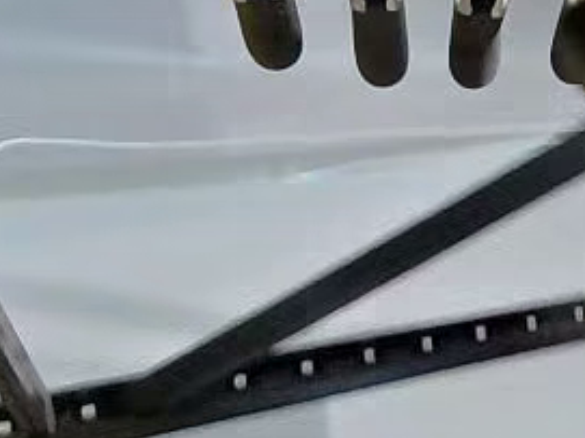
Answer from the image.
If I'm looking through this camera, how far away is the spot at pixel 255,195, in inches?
about 38.1 in
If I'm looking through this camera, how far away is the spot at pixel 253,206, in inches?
about 37.7 in
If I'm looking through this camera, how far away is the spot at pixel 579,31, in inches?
about 2.8 in
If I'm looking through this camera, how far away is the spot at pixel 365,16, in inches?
about 6.3 in
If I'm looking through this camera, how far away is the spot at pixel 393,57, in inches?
about 6.7 in
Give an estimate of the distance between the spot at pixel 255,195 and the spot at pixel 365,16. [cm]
about 80.8 cm
